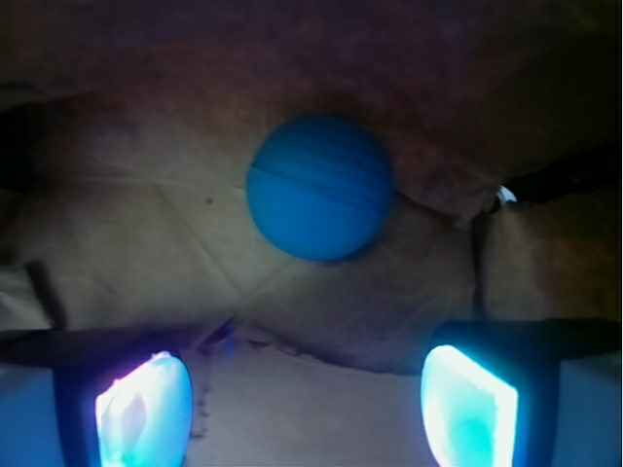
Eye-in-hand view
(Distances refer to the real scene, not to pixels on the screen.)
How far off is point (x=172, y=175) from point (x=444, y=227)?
0.092 m
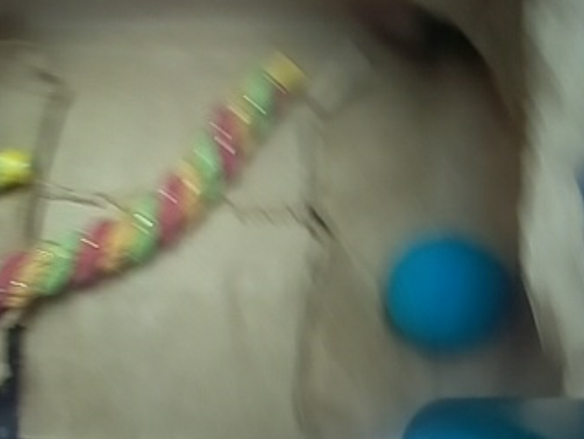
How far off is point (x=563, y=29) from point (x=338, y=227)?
0.110 m
